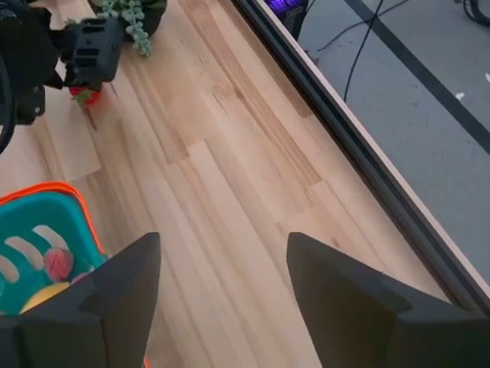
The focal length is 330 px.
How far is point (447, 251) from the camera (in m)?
0.31
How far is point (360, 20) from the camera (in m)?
1.55
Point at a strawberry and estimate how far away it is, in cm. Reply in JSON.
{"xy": [85, 96], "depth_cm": 39.8}
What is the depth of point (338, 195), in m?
0.35
